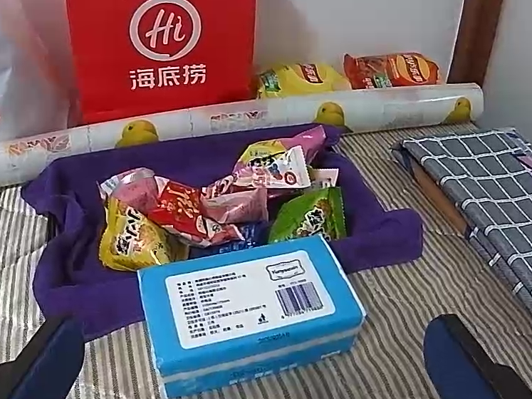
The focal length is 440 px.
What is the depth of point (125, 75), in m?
0.51
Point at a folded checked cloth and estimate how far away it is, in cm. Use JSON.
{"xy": [525, 221], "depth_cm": 45.1}
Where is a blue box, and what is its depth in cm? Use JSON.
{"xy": [248, 314], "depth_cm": 30.4}
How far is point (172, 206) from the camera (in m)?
0.39
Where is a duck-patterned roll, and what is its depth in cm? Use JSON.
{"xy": [191, 129], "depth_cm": 51.7}
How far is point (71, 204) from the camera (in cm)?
42.9
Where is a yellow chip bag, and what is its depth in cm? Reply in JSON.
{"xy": [305, 80], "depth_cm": 63.3}
